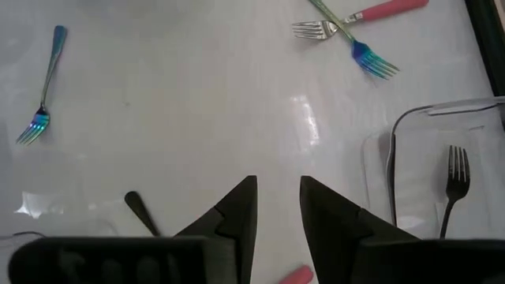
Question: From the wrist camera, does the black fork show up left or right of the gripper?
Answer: right

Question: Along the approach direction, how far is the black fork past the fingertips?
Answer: approx. 193 mm

